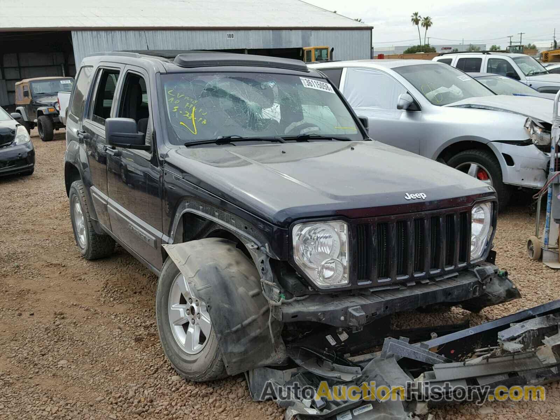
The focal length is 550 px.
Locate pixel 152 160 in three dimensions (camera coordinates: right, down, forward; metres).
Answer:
(-0.87, -0.34, 3.75)

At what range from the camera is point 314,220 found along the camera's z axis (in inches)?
106

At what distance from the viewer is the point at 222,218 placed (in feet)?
10.1

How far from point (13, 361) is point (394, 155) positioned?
2.88m

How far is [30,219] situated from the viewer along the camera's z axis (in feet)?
24.2

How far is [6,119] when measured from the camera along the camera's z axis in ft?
35.5

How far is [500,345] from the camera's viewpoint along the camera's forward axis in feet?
9.44

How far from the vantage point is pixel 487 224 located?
3273 mm

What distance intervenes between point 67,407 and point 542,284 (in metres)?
3.78

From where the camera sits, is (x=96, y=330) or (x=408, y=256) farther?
(x=96, y=330)

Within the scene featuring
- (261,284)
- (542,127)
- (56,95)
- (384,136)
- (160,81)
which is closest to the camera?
(261,284)

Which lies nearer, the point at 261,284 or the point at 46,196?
the point at 261,284

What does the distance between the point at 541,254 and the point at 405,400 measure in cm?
315

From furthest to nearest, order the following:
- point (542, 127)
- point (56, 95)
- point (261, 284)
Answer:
point (56, 95) > point (542, 127) > point (261, 284)

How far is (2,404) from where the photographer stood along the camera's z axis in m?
3.12

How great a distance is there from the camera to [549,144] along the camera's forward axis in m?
5.81

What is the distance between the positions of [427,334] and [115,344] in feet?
6.83

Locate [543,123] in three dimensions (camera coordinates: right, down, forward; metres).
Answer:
(2.82, -0.93, 5.91)

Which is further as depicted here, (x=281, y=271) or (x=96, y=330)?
(x=96, y=330)

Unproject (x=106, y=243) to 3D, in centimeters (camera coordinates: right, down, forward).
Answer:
(-169, 32, 539)

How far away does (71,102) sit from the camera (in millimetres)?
5672

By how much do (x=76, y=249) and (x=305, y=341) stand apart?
12.4 ft

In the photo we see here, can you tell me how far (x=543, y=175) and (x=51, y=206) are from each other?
21.5 ft
